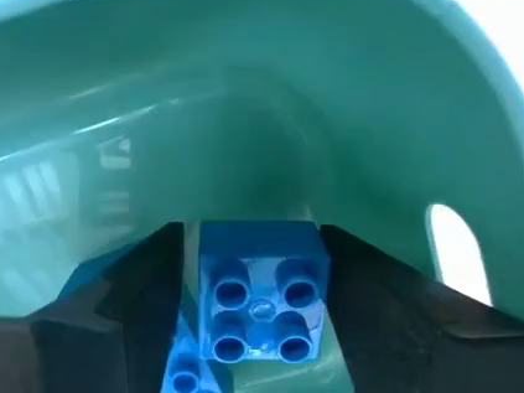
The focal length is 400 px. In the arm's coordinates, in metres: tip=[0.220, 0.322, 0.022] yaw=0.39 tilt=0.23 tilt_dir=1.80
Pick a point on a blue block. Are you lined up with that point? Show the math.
Blue block: at (264, 260)
Where the gripper would land: (248, 244)
Error right in the image: about 0.002 m
Error up in the image: about 0.001 m
Image right, in the arm's axes = (cos(yaw), sin(yaw)) = (cos(0.39), sin(0.39)) = (0.925, 0.380)
Image up, in the arm's axes = (-sin(yaw), cos(yaw)) = (-0.380, 0.925)
Move = error right * image right + error up * image up = 0.002 * (0.925, 0.380) + 0.001 * (-0.380, 0.925) = (0.001, 0.002) m
New position = tip + move = (0.220, 0.322) + (0.001, 0.002) = (0.221, 0.324) m
Length of the move = sqrt(0.001^2 + 0.002^2) = 0.002 m
Lined up (within 0.02 m)? 0.002 < 0.02, so yes
